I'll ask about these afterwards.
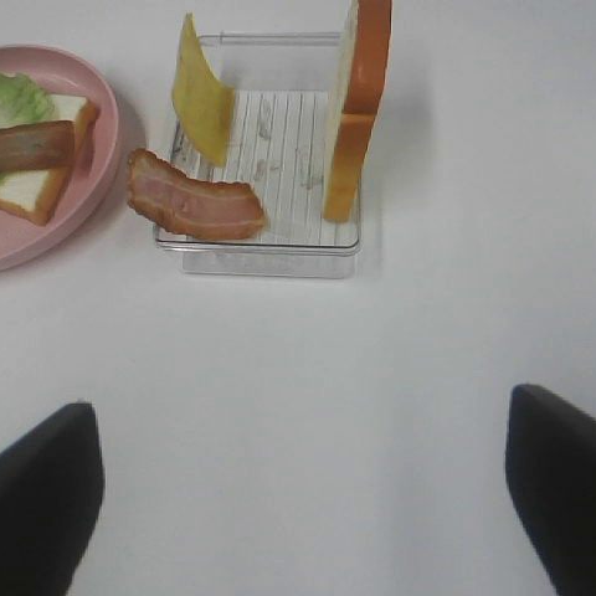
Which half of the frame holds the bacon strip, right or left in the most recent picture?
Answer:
left
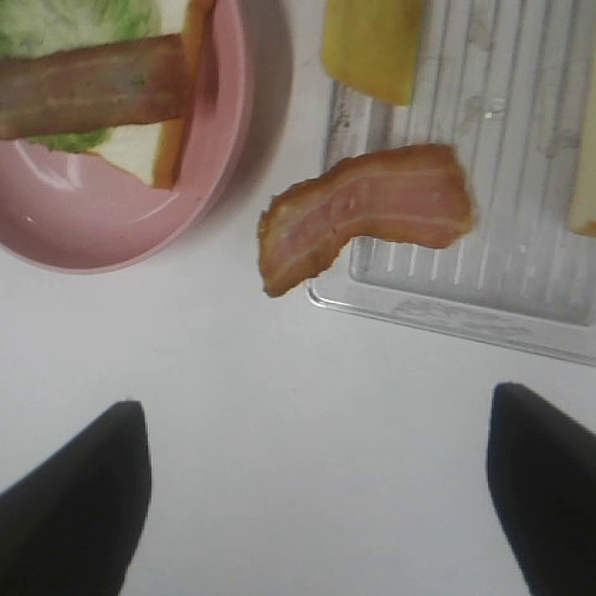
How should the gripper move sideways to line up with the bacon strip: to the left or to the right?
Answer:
right
